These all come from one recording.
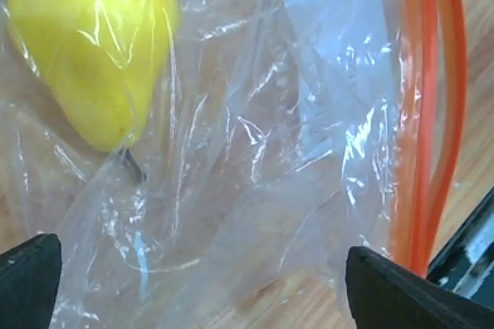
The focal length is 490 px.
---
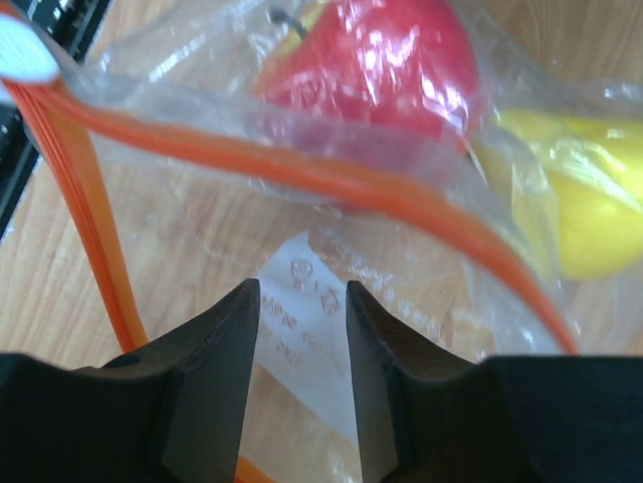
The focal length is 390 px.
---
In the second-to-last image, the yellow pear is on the left.
